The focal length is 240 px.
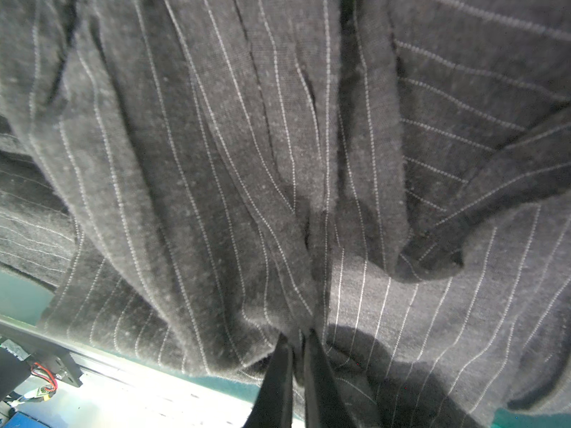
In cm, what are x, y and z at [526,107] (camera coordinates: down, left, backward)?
(-3.0, -7.4, -7.1)

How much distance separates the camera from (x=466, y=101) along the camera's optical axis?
2.95 inches

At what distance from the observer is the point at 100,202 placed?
0.088 m

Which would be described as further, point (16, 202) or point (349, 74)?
point (16, 202)

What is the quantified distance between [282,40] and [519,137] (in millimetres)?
81

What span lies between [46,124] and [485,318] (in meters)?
0.185

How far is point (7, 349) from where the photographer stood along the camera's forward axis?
32.2 cm

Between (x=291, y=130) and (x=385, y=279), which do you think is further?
(x=385, y=279)

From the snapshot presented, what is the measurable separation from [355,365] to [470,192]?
0.373 feet

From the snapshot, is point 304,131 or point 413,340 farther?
point 413,340

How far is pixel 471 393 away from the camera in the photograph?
0.124 metres

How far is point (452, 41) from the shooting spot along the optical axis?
6.8 centimetres

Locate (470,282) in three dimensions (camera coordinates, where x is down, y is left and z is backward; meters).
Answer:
(0.027, -0.077, -0.099)

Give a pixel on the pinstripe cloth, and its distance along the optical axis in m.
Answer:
(203, 186), 0.099 m

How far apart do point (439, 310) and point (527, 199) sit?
0.057 metres

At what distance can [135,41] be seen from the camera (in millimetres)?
77

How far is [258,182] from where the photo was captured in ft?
0.332

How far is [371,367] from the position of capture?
144mm
